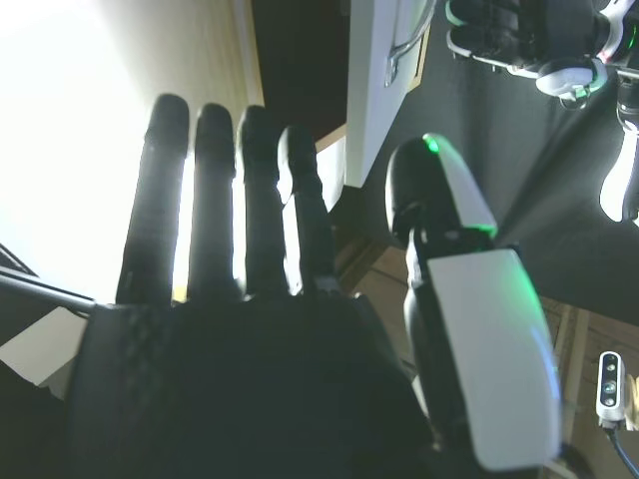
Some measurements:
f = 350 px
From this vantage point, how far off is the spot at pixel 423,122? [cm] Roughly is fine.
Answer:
~81 cm
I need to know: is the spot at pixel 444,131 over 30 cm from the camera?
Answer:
yep
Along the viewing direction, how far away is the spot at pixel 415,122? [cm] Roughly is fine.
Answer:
~82 cm
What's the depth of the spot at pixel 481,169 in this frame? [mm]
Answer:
~809 mm
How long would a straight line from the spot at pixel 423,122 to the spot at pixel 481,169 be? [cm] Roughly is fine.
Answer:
~18 cm
